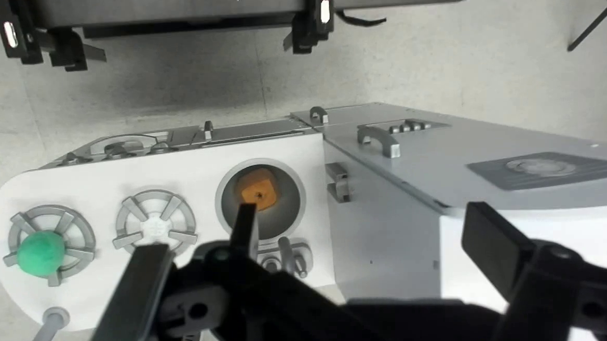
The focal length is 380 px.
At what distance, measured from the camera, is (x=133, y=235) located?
0.645m

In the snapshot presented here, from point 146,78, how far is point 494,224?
937 mm

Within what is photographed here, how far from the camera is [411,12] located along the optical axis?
0.986m

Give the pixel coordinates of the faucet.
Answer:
(286, 256)

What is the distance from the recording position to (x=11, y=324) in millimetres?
985

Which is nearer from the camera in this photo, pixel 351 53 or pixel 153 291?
pixel 153 291

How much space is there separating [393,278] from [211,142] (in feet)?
1.386

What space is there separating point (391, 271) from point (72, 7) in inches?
15.53

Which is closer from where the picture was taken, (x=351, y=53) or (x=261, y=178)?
(x=261, y=178)

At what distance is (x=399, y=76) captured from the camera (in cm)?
101.8

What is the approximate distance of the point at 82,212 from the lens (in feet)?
2.073

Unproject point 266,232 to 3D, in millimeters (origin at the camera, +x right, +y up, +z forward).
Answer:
(-67, -113, 684)

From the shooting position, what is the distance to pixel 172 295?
0.101 m

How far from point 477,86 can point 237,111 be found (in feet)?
2.158

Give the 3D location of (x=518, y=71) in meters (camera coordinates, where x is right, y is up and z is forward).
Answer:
(0.592, 0.272, 1.067)

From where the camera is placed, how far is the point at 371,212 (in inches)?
17.32

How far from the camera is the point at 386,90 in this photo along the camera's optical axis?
102.0cm

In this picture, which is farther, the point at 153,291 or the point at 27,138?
the point at 27,138
